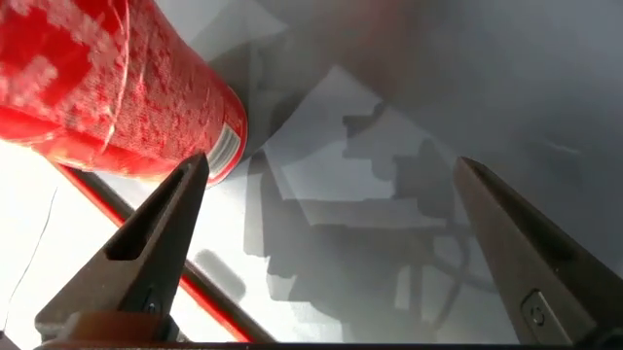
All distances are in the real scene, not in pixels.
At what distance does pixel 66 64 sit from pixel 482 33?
0.729 feet

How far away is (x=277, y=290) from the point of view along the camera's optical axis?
0.588 ft

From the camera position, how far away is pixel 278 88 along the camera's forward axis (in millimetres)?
203

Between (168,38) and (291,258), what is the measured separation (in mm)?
126

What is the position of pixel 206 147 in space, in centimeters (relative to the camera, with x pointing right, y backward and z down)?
(-4.9, -15.3, -1.3)

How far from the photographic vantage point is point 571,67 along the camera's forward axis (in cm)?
19.6

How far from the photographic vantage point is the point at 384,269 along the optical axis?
181 mm

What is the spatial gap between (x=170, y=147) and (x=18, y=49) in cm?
6.8

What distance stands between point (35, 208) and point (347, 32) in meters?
0.230

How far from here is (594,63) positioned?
0.195 metres

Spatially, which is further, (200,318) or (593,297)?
(200,318)

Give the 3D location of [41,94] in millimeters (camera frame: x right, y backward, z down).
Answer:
(-62, -73, -18)

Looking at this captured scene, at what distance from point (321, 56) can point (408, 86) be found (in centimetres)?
5.8

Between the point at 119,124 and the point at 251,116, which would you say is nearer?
the point at 119,124

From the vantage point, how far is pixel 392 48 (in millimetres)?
206

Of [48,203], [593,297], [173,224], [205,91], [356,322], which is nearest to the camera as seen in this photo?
[593,297]

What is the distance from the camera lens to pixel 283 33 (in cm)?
21.0

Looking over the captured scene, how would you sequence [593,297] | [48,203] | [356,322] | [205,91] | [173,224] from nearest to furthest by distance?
[593,297]
[173,224]
[205,91]
[356,322]
[48,203]

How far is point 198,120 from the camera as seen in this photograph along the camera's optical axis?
136 mm

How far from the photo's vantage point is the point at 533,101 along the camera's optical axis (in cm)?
19.5

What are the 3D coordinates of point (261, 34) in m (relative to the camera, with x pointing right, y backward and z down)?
(-0.032, -0.210, -0.093)

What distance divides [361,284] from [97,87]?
0.504 ft

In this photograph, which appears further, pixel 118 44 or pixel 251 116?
pixel 251 116
